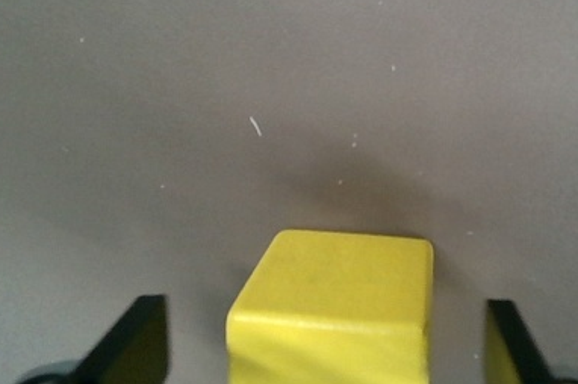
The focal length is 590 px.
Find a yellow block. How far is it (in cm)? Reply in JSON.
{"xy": [327, 328], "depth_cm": 14.0}
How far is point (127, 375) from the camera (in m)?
0.127
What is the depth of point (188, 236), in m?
0.193
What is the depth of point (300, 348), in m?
0.141
